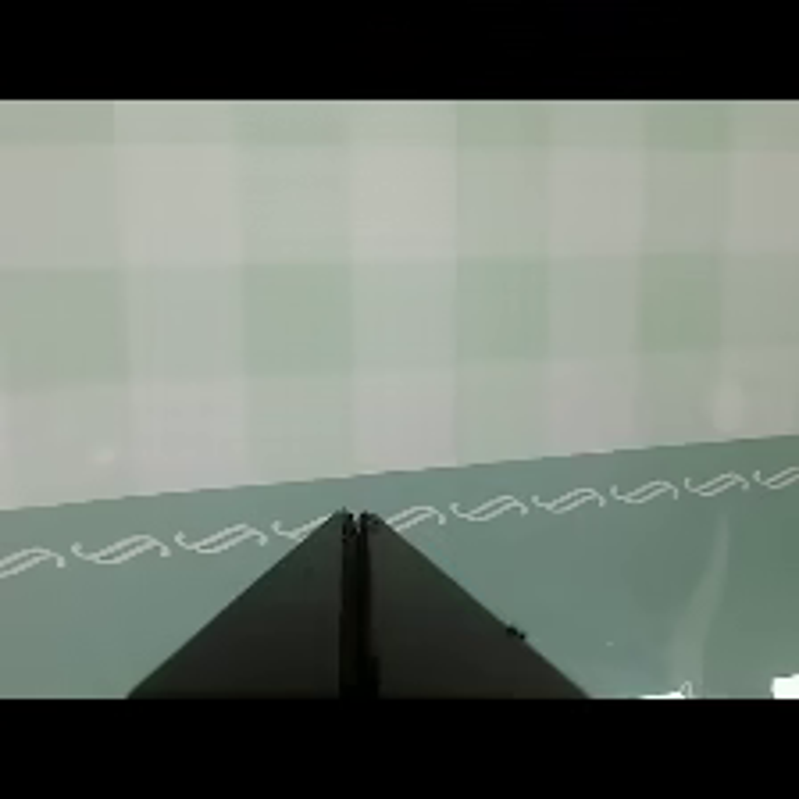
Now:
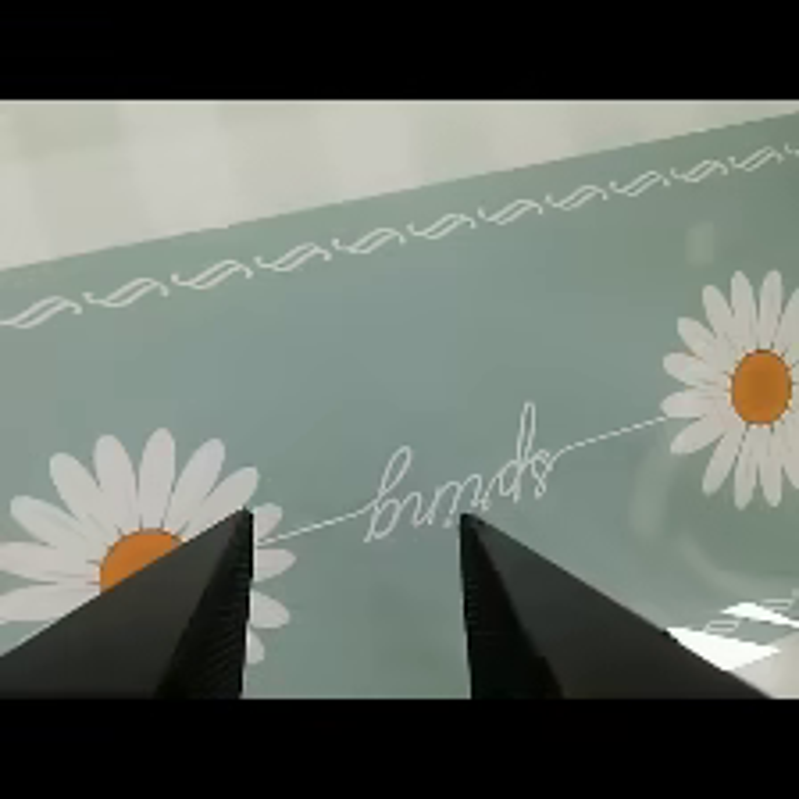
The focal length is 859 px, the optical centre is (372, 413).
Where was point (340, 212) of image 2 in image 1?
[549, 467]
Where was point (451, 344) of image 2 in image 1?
[626, 613]
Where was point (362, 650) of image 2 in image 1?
out of view
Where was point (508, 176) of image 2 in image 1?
[723, 449]
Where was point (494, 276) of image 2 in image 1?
[684, 549]
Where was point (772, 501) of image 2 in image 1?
out of view
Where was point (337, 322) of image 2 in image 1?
[519, 579]
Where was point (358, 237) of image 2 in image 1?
[561, 495]
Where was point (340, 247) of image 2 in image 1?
[540, 504]
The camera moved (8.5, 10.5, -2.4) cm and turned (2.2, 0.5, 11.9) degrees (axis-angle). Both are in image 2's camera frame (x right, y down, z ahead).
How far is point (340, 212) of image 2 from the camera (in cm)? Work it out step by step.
Same point in image 1: (549, 467)
Lens distortion: small
Corrected for the turn = (549, 467) rotated by (-2.2, -0.5, -11.9) degrees = (552, 463)
Shift in y = 463 - 212 = 251 px
Pixels from centre = 463 - 413 = 50 px
Depth = (focal length * move down - pixels from centre * move ahead) / shift = (859 * 10.5 - 50 * (-2.4)) / 251 = (9019.5 - (-120)) / 251 = 9139.5 / 251 = 36.4 cm
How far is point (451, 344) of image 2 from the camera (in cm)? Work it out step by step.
Same point in image 1: (626, 613)
Lens distortion: small
Corrected for the turn = (626, 613) rotated by (-2.2, -0.5, -11.9) degrees = (659, 591)
Shift in y = 591 - 344 = 247 px
Pixels from centre = 591 - 413 = 178 px
Depth = (focal length * move down - pixels from centre * move ahead) / shift = (859 * 10.5 - 178 * (-2.4)) / 247 = (9019.5 - (-427.2)) / 247 = 9446.7 / 247 = 38.2 cm
